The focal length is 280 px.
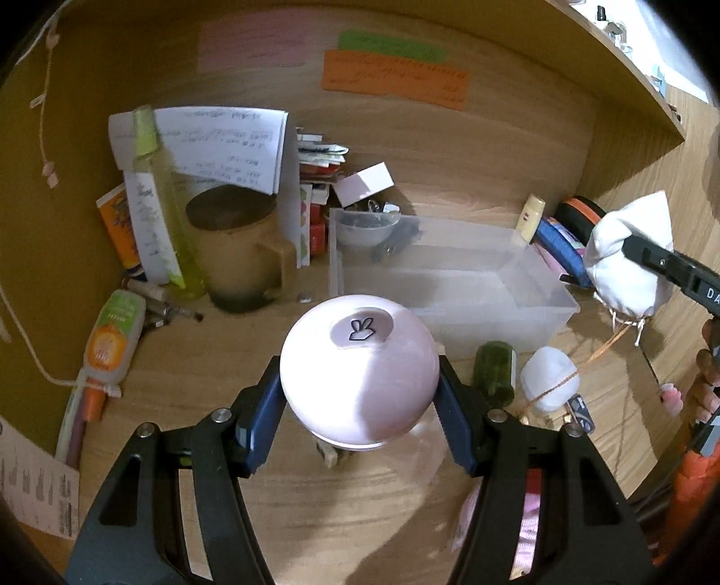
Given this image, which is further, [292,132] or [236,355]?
[236,355]

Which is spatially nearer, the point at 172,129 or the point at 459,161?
the point at 172,129

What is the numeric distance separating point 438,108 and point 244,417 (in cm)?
42.4

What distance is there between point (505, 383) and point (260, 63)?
1.480 feet

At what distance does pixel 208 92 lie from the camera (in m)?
0.259

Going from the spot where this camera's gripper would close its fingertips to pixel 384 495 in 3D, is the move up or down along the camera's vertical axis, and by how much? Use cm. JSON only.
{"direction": "down", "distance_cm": 11.1}

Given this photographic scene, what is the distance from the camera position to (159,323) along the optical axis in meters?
0.242

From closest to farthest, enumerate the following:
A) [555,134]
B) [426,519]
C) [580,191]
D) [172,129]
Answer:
1. [426,519]
2. [172,129]
3. [555,134]
4. [580,191]

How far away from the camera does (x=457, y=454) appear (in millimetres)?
72

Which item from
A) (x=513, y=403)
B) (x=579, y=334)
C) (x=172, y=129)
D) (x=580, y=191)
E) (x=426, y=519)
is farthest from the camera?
(x=580, y=191)

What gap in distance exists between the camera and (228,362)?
22.8 cm

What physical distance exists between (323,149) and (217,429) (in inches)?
11.65

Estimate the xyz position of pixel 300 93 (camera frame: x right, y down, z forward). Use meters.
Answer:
(-0.080, -0.263, 0.293)

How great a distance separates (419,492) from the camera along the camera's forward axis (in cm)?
16.1

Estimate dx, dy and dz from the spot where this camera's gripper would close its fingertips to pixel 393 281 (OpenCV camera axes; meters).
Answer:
(0.041, -0.048, 0.212)

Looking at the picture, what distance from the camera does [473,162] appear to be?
0.391m

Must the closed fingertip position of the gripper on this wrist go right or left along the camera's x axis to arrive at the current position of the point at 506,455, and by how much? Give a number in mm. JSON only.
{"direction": "right", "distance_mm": 38}

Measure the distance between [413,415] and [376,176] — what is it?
11.83 inches

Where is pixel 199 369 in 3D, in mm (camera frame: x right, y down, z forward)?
(-148, 71, 217)

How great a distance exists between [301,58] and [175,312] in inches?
13.79

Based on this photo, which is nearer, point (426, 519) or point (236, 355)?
point (426, 519)

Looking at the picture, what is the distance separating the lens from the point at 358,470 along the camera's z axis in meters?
0.173

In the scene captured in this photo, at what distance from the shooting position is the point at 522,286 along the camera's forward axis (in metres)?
0.321

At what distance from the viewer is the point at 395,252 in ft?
1.166

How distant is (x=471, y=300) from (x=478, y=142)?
257 mm

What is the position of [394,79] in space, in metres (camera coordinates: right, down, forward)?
(0.047, -0.289, 0.295)

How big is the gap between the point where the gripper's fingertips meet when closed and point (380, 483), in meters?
0.111
